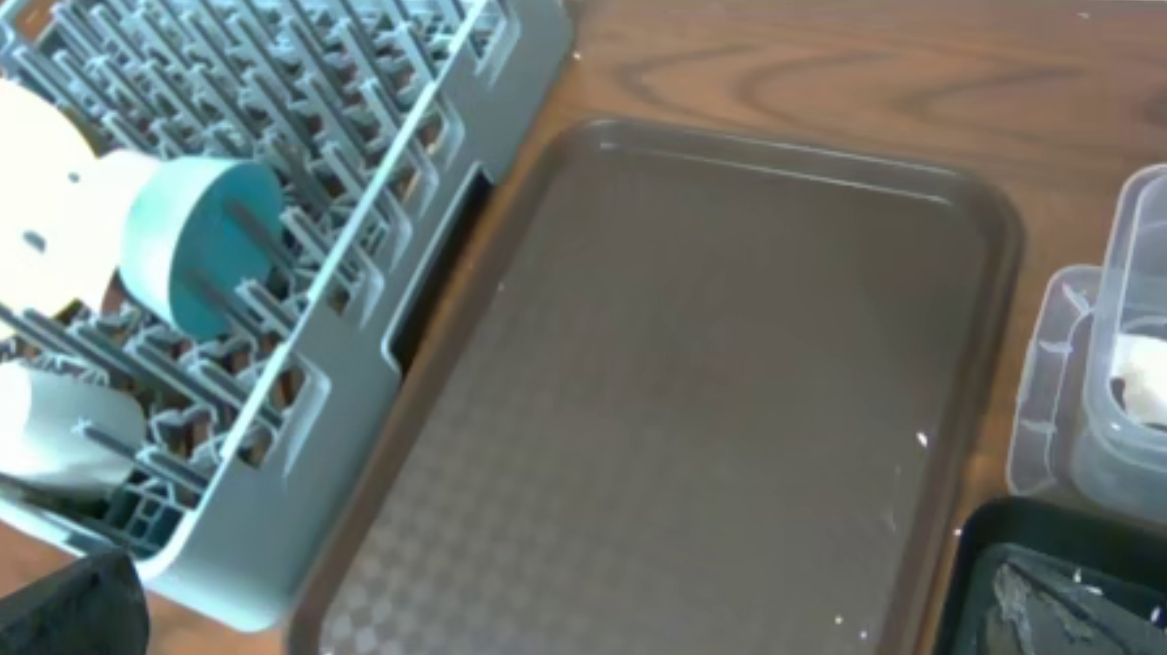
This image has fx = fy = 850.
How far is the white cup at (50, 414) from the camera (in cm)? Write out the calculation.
True size ≈ 6.2 cm
Edges: (30, 482), (62, 377)
Size in the image = √((62 - 30)² + (482 - 377)²) = 110 px
Depth = focal length × true size / size in the image = 850 × 6.2 / 110 = 47.9 cm
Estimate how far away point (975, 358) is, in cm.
43.8
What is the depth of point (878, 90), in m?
0.55
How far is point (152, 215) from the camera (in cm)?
48.5
